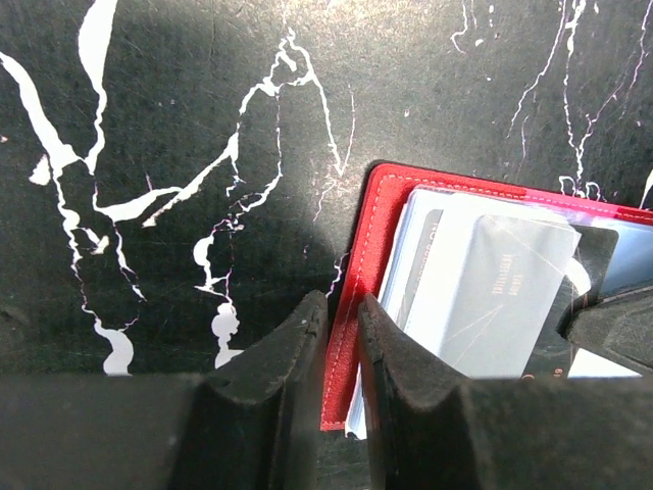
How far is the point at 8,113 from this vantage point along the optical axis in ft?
0.355

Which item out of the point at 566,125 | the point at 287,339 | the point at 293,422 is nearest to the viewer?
the point at 293,422

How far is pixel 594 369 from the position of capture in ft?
0.606

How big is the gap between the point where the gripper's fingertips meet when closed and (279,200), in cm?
4.1

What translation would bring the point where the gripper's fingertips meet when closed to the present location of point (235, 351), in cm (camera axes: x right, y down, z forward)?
(-3.5, 1.7, 0.1)

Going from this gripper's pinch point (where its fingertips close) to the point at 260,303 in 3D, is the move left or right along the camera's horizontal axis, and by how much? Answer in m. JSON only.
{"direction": "left", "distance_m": 0.026}

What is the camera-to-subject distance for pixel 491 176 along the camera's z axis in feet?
0.482

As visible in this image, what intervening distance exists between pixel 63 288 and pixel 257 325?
0.057 m

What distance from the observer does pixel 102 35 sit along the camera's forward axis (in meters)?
0.106

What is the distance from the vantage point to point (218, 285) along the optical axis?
139mm

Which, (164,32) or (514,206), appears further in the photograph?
(514,206)

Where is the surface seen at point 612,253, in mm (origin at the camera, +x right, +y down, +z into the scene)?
(111, 3, 165)

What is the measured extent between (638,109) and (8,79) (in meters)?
0.191

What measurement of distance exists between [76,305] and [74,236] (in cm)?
2.2

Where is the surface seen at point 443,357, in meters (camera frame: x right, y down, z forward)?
(0.043, 0.041, 0.158)

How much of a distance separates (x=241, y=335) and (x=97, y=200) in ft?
0.197

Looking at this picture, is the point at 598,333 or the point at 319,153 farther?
the point at 598,333

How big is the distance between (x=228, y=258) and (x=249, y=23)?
66 millimetres

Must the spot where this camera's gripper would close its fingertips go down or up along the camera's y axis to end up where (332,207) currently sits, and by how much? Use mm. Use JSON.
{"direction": "up", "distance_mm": 31}

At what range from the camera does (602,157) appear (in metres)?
0.156

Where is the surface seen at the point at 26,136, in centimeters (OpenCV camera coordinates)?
(-7.4, -2.7, 11.1)

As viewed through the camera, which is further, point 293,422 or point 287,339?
point 287,339

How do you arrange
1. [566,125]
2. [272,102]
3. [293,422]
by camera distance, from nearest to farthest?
[293,422] → [272,102] → [566,125]

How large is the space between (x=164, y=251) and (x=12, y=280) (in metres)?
0.040

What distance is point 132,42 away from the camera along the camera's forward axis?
108 mm

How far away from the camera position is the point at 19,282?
0.408ft

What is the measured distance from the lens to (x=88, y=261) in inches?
4.99
